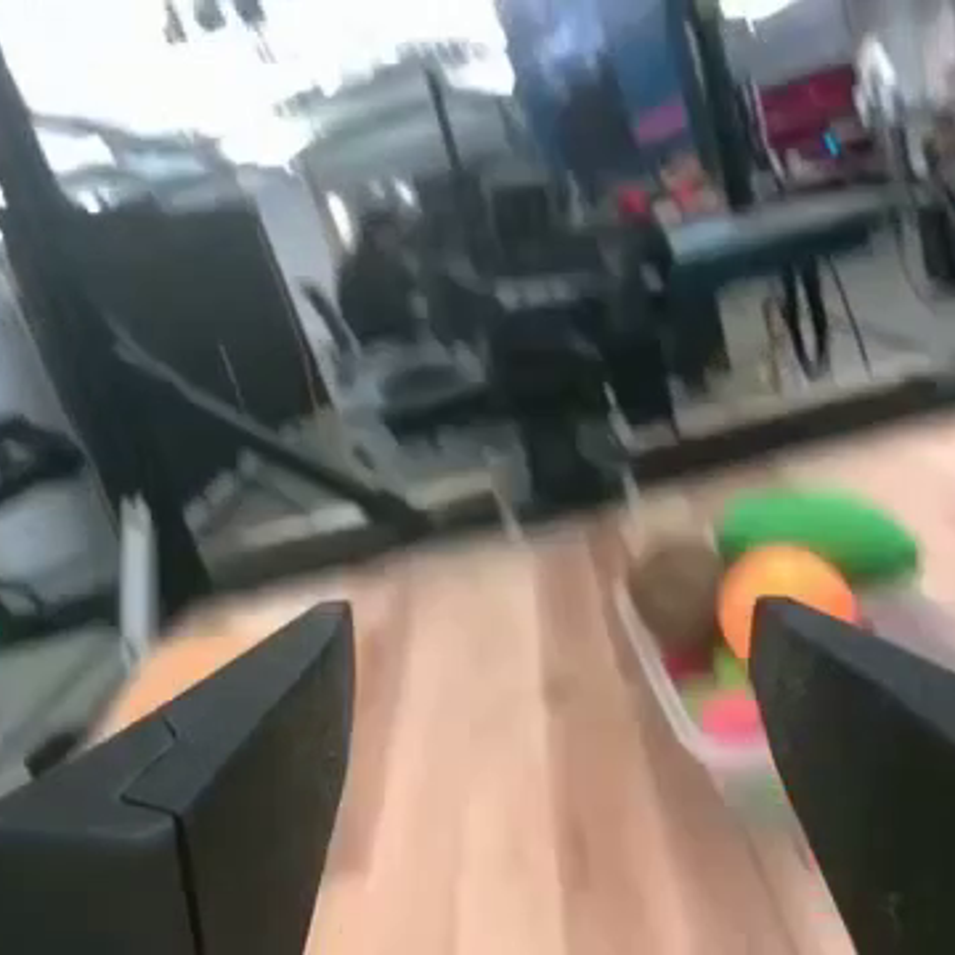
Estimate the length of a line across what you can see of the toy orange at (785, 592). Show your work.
Real size ≈ 5.1 cm
Edges: (719, 615), (840, 574)
Apparent size = √((840 - 719)² + (615 - 574)²) = 128 px
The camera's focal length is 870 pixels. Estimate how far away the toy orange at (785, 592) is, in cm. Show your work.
Depth = focal length × real size / apparent size = 870 × 5.1 / 128 = 34.7 cm
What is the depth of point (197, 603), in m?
0.79
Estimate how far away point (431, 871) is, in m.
0.38
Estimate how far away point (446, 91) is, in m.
4.63
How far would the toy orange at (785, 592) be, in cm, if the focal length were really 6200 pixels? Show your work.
Depth = focal length × real size / apparent size = 6200 × 5.1 / 128 = 247.0 cm
